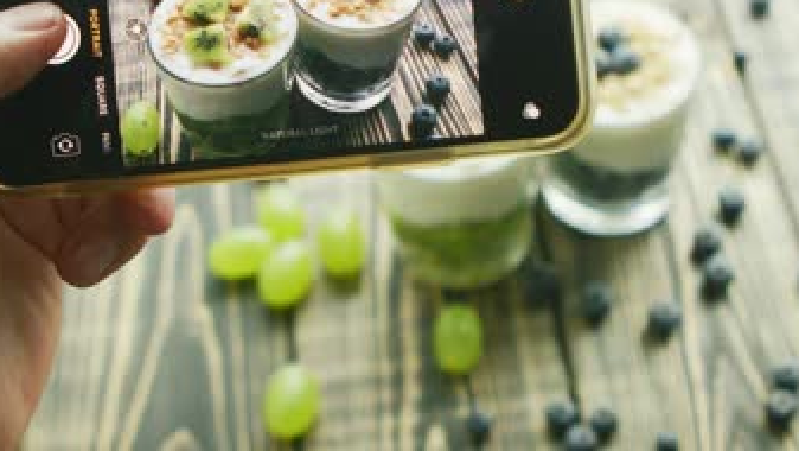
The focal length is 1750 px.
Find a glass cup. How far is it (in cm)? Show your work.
Position in the image: (627, 122)
Edge pixels: (598, 233), (657, 8)
Size in pixels = √((657 − 598)² + (233 − 8)²) = 233 px
Physical size ≈ 8.8 cm
Depth = focal length × physical size ÷ size in pixels = 1750 × 8.8 ÷ 233 = 66.1 cm
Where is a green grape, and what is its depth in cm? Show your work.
Position in the image: (290, 402)
Edge pixels: (285, 437), (297, 364)
Size in pixels = √((297 − 285)² + (437 − 364)²) = 74 px
Physical size ≈ 2.7 cm
Depth = focal length × physical size ÷ size in pixels = 1750 × 2.7 ÷ 74 = 63.9 cm
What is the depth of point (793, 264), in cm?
67.8
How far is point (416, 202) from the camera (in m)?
0.638
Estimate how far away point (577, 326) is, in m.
0.665
